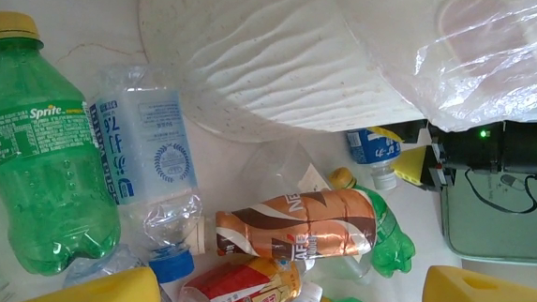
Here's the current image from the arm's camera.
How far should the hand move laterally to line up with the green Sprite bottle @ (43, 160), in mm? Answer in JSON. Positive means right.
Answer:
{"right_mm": -140}
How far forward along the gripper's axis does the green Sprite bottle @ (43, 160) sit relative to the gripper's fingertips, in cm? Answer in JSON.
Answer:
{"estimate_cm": 11.5}
